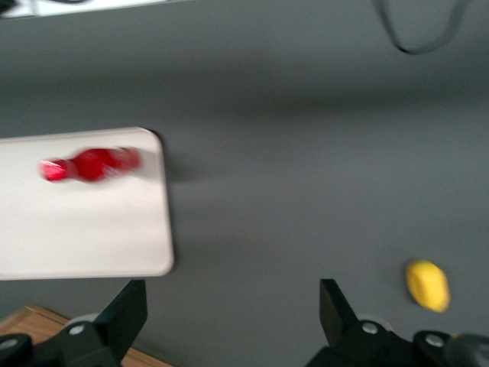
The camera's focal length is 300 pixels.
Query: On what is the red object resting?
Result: The red object is resting on a white tray or board.
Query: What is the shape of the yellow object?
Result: The yellow object has a rounded, oval shape.
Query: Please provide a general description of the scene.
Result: The view looks down on a grey surface, with a white tray or board holding a red object on the left and a small yellow object on the right. Black gripper parts are visible along the lower edge, and part of a wooden item appears at the lower left. A dark, curved, cable-like item is visible near the top right.
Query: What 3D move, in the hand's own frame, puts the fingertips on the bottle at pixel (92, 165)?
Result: 7.6 inches to the left, 1.9 inches up, 9.0 inches forward.
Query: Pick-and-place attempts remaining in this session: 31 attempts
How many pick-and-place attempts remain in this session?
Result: 31 attempts
